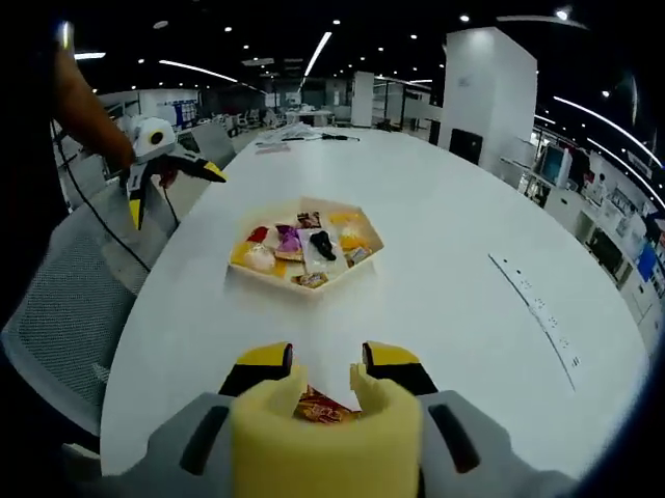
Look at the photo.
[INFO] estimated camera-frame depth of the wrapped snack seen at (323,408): 14.0cm
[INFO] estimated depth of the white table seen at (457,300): 24.2cm
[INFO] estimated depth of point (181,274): 26.9cm
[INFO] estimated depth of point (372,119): 568.8cm
